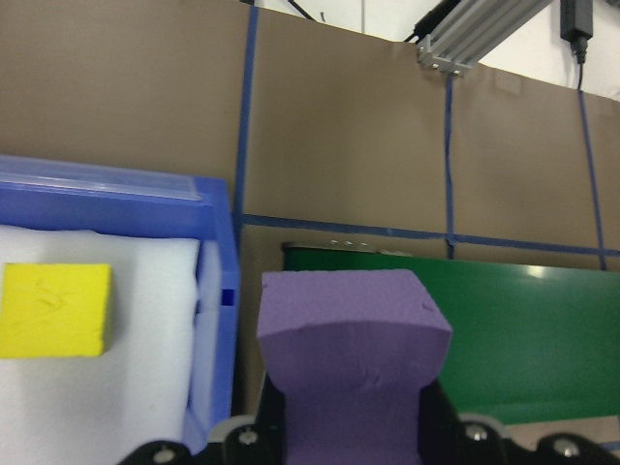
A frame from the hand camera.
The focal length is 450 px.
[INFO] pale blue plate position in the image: pale blue plate not found
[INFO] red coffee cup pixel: not in frame
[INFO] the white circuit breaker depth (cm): white circuit breaker not found
